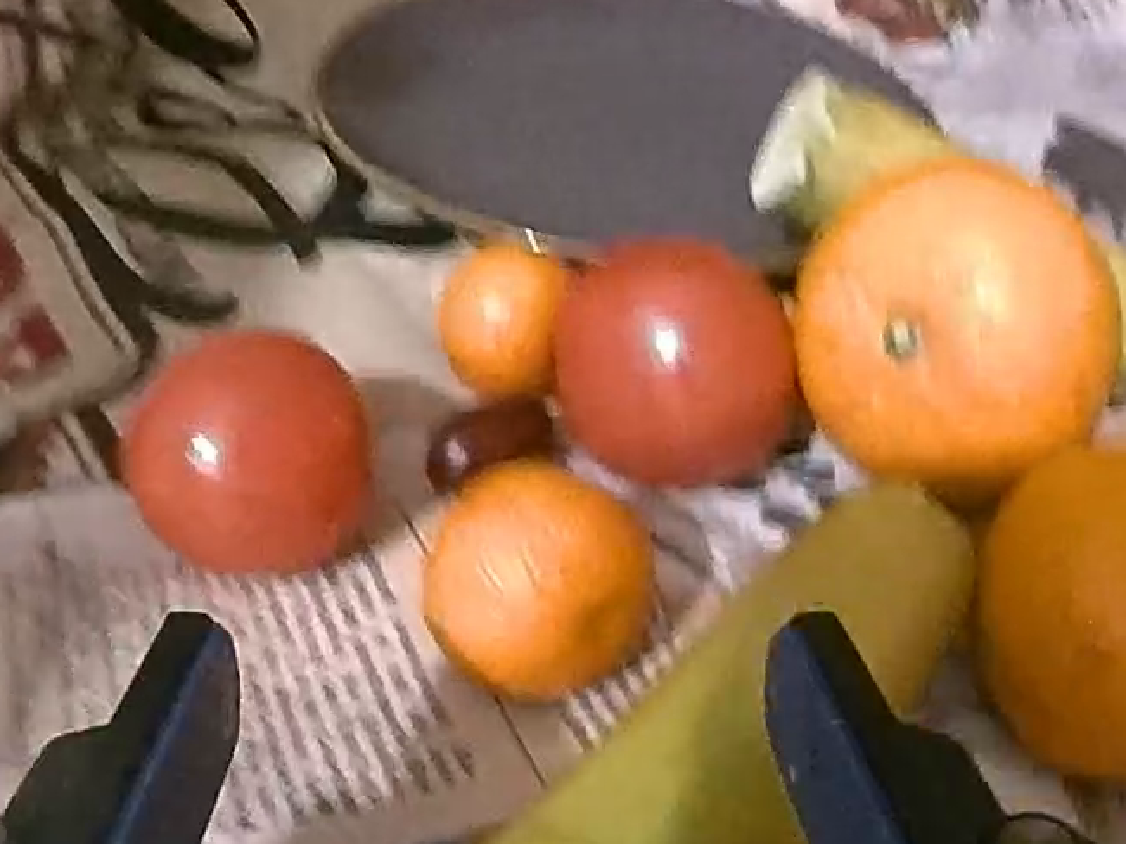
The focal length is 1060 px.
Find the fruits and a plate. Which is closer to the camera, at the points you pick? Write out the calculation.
Fruits: pixel (678, 362), depth ≈ 19.6 cm
Plate: pixel (590, 92), depth ≈ 34.2 cm
Depths: 19.6 < 34.2
Closer to the camera: fruits
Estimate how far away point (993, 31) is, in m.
0.461
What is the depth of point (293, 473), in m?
0.175
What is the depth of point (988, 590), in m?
0.159
